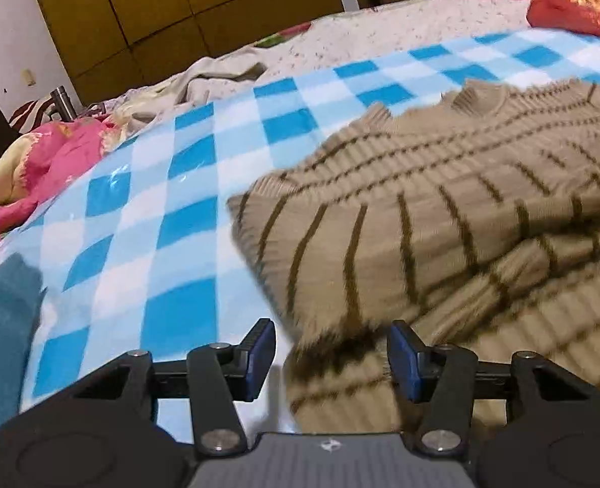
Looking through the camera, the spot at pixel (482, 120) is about 283mm away.
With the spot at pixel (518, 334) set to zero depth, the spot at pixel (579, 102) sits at 126mm.
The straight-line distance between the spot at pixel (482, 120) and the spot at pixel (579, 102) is 111mm.
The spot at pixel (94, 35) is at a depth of 1686mm.
